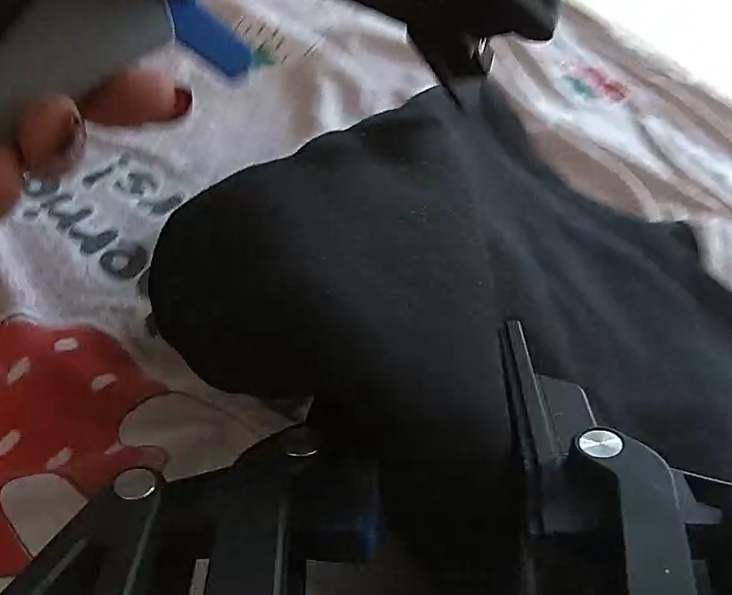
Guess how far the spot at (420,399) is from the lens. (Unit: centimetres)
10.2 centimetres

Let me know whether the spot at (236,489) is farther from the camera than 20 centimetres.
No

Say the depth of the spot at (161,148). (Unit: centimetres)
22.2 centimetres

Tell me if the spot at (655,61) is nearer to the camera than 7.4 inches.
No

